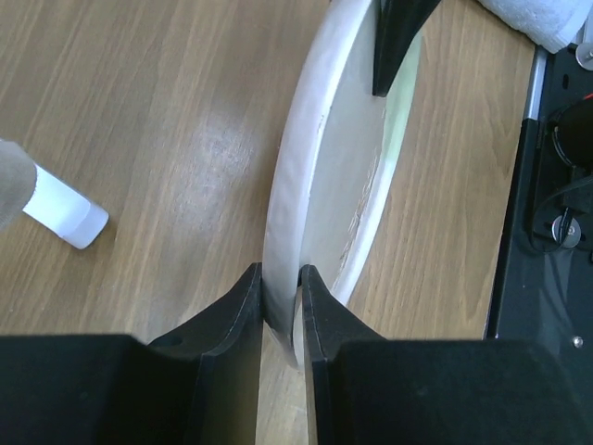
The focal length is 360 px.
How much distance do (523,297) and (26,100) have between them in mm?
427

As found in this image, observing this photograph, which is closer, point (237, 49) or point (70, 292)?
point (70, 292)

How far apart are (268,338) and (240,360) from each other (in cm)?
20.0

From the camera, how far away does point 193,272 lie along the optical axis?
266 millimetres

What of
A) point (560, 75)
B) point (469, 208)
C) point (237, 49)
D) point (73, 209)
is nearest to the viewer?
point (73, 209)

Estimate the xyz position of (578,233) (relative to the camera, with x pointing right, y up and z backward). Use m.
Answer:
(0.254, -0.006, -0.325)

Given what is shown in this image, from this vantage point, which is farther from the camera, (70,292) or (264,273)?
(70,292)

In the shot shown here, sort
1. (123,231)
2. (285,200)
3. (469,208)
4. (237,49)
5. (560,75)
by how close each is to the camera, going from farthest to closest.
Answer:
1. (560,75)
2. (469,208)
3. (237,49)
4. (123,231)
5. (285,200)

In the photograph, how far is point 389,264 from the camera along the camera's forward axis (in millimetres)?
296

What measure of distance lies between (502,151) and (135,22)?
332 mm

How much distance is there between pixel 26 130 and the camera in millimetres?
256

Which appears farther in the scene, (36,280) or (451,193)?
(451,193)

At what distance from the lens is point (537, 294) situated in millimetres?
318

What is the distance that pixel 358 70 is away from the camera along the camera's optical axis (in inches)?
5.57

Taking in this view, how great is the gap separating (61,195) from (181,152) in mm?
85

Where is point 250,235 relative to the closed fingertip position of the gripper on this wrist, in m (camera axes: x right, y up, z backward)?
(-0.030, 0.012, -0.128)

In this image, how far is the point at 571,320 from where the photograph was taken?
0.319 metres

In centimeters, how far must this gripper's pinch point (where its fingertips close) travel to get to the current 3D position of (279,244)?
4.0

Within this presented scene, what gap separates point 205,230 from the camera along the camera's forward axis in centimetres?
27.1

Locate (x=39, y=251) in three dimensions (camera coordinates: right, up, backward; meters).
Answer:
(-0.179, -0.017, -0.248)

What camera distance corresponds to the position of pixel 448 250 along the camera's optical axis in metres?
0.308

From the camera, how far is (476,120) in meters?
0.330

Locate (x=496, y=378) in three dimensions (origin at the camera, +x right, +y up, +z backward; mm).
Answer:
(17, -13, -31)

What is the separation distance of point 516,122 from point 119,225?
1.172 feet

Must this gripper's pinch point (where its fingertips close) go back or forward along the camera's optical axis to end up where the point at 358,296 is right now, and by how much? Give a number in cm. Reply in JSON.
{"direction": "forward", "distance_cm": 13.8}

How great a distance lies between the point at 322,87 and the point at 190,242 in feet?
0.643

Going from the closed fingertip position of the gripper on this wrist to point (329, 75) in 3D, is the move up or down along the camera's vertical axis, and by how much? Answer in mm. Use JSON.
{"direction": "up", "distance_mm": 60}
